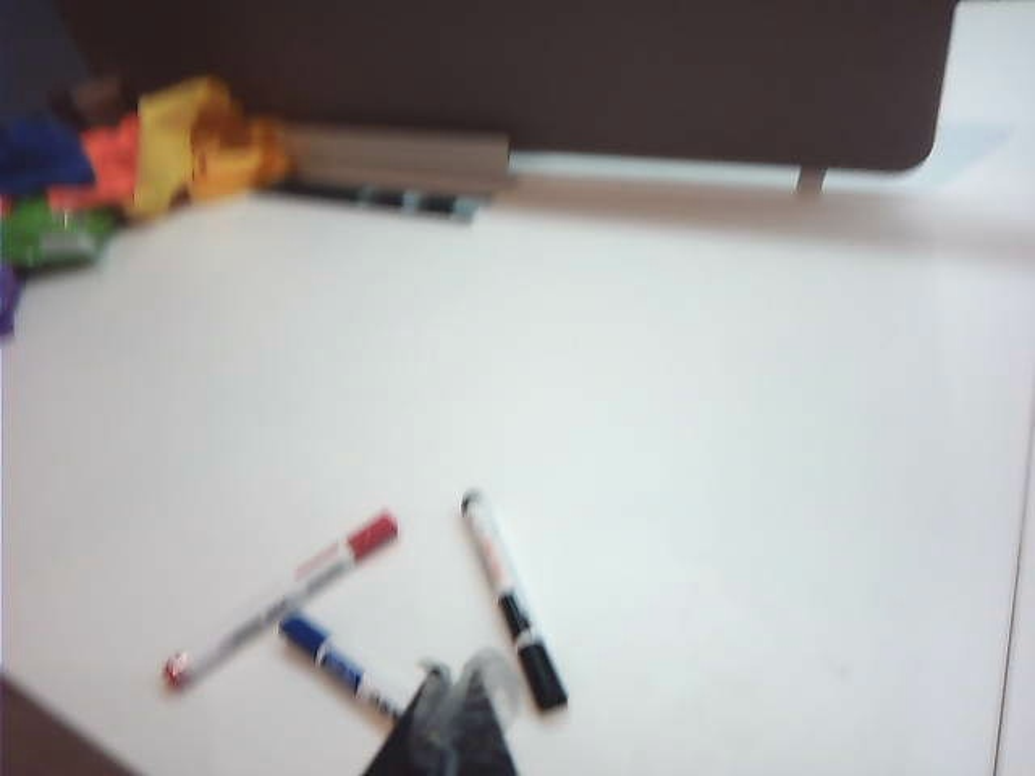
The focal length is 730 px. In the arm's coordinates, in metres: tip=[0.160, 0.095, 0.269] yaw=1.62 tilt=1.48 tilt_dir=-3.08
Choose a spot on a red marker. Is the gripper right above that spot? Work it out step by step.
Red marker: at (283, 600)
Where the gripper would land: below the picture
Error right in the picture: about -0.164 m
Error up in the picture: about 0.201 m
Picture right, in the arm's axes = (cos(yaw), sin(yaw)) = (cos(1.62), sin(1.62)) = (-0.049, 0.999)
Picture up, in the arm's axes = (-sin(yaw), cos(yaw)) = (-0.999, -0.049)
Move = error right * picture right + error up * picture up = -0.164 * (-0.049, 0.999) + 0.201 * (-0.999, -0.049) = (-0.193, -0.174) m
New position = tip + move = (0.160, 0.095) + (-0.193, -0.174) = (-0.033, -0.079) m
Distance to move = sqrt((-0.193)^2 + (-0.174)^2) = 0.260 m
Lined up (within 0.02 m)? 0.260 >= 0.02, so no
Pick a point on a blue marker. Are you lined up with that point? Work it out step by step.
Blue marker: at (332, 657)
Where the gripper would land: below the picture
Error right in the picture: about -0.126 m
Error up in the picture: about 0.161 m
Picture right, in the arm's axes = (cos(yaw), sin(yaw)) = (cos(1.62), sin(1.62)) = (-0.049, 0.999)
Picture up, in the arm's axes = (-sin(yaw), cos(yaw)) = (-0.999, -0.049)
Move = error right * picture right + error up * picture up = -0.126 * (-0.049, 0.999) + 0.161 * (-0.999, -0.049) = (-0.155, -0.134) m
New position = tip + move = (0.160, 0.095) + (-0.155, -0.134) = (0.005, -0.039) m
Distance to move = sqrt((-0.155)^2 + (-0.134)^2) = 0.205 m
Lined up (within 0.02 m)? 0.205 >= 0.02, so no
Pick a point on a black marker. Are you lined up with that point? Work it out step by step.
Black marker: at (513, 600)
Where the gripper would land: below the picture
Error right in the picture: about -0.034 m
Error up in the picture: about 0.188 m
Picture right, in the arm's axes = (cos(yaw), sin(yaw)) = (cos(1.62), sin(1.62)) = (-0.049, 0.999)
Picture up, in the arm's axes = (-sin(yaw), cos(yaw)) = (-0.999, -0.049)
Move = error right * picture right + error up * picture up = -0.034 * (-0.049, 0.999) + 0.188 * (-0.999, -0.049) = (-0.186, -0.043) m
New position = tip + move = (0.160, 0.095) + (-0.186, -0.043) = (-0.026, 0.052) m
Distance to move = sqrt((-0.186)^2 + (-0.043)^2) = 0.191 m
Lined up (within 0.02 m)? 0.191 >= 0.02, so no
